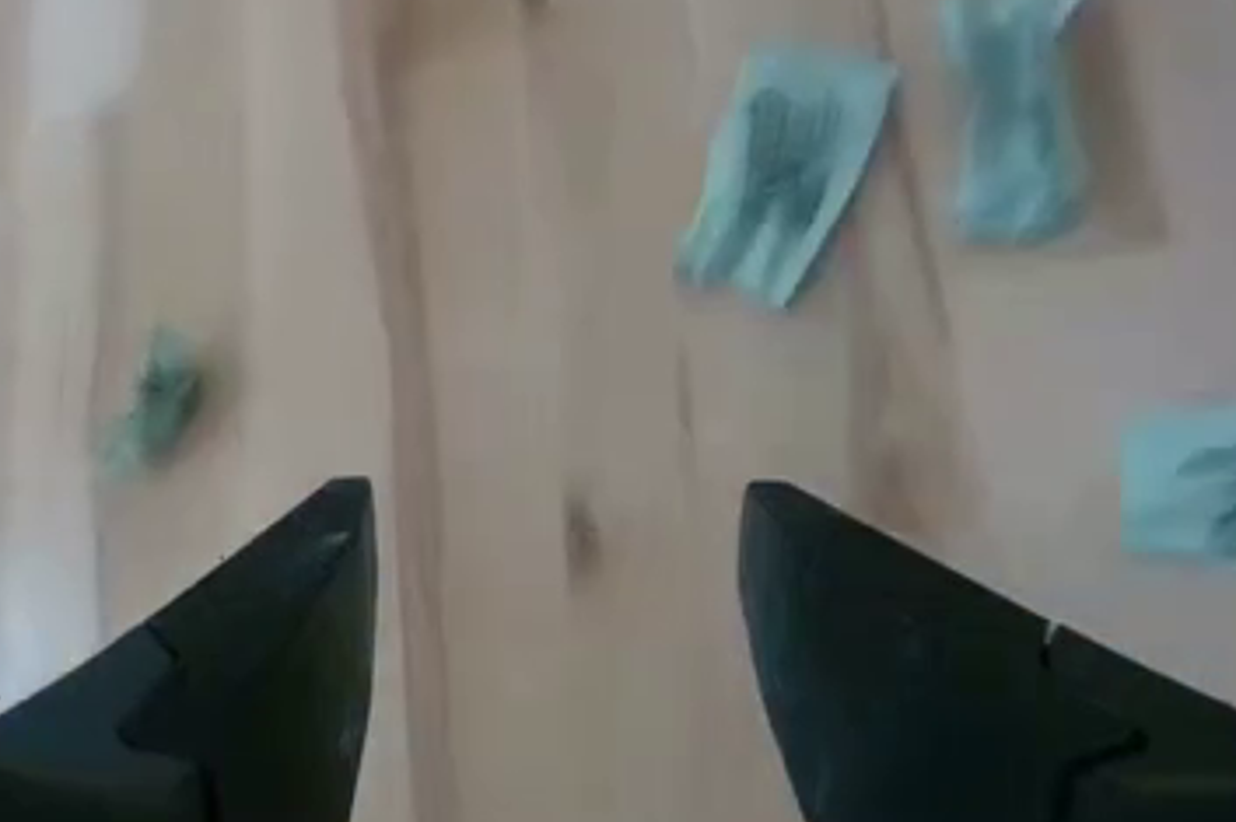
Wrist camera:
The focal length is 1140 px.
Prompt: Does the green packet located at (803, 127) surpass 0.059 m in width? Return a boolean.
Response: false

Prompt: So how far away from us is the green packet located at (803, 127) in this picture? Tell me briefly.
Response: 0.251 m or so.

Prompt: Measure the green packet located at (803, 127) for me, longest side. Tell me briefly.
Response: around 0.059 m

